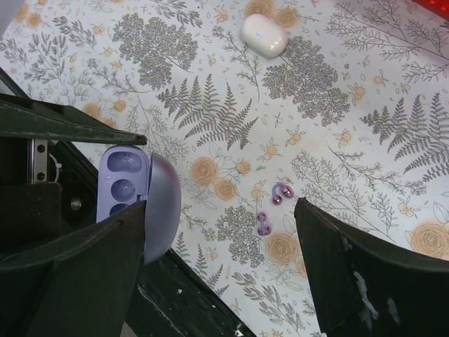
Which of the two, the white charging case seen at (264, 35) or the purple earbud seen at (264, 229), is closer to the fingers of the gripper?
the purple earbud

